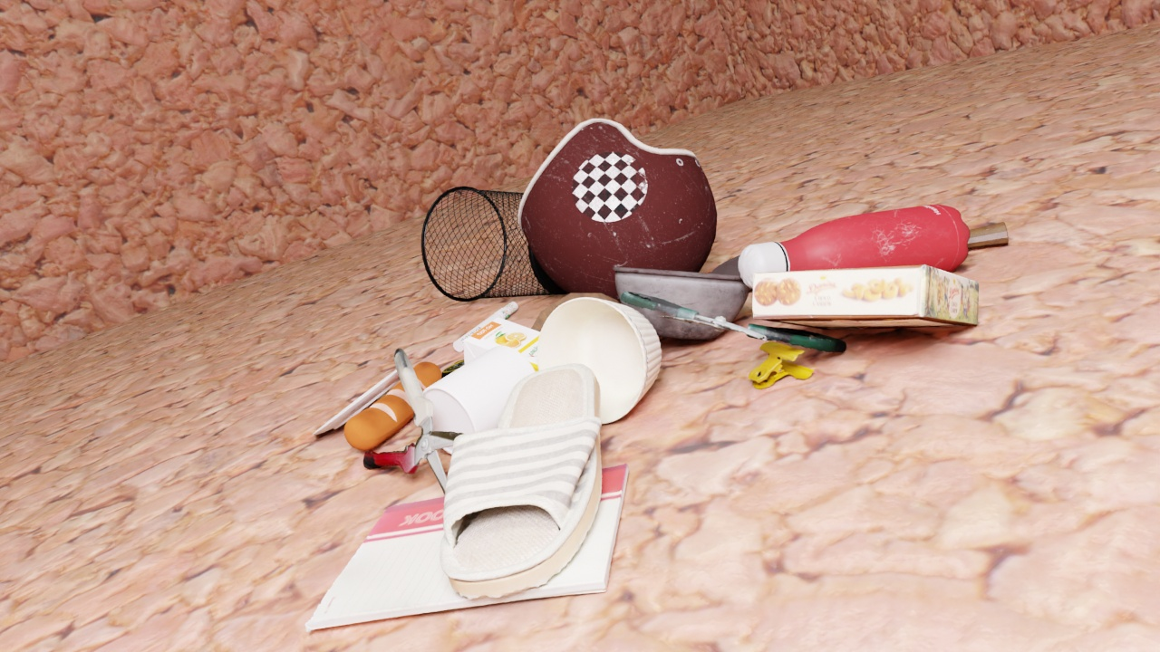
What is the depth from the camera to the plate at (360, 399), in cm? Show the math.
Edges: (316, 436), (397, 374)
Physical size across the view: about 11.6 cm
Size in the image = sqrt((397 - 316)^2 + (436 - 374)^2) = 102 px
Focal length: about 830 px
Depth = focal length * physical size / size in the image = 830 * 11.6 / 102 = 94.4 cm
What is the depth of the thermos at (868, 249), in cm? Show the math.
Edges: (738, 256), (969, 237)
Physical size across the view: about 22.9 cm
Size in the image = sqrt((969 - 738)^2 + (256 - 237)^2) = 232 px
Depth = focal length * physical size / size in the image = 830 * 22.9 / 232 = 81.9 cm
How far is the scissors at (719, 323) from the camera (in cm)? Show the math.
Edges: (619, 298), (846, 349)
Physical size across the view: about 20.7 cm
Size in the image = sqrt((846 - 619)^2 + (349 - 298)^2) = 233 px
Depth = focal length * physical size / size in the image = 830 * 20.7 / 233 = 73.7 cm
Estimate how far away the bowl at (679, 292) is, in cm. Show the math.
Edges: (615, 288), (748, 295)
Physical size across the view: about 13.8 cm
Size in the image = sqrt((748 - 615)^2 + (295 - 288)^2) = 133 px
Depth = focal length * physical size / size in the image = 830 * 13.8 / 133 = 86.1 cm
